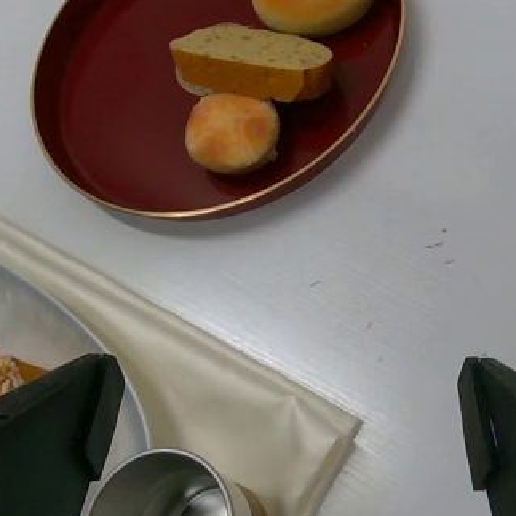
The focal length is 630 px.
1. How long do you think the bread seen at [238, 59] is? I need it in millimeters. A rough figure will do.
113
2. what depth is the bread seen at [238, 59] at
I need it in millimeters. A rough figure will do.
418
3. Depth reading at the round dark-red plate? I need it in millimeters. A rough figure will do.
501
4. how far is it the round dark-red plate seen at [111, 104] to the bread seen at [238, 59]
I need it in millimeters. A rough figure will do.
140
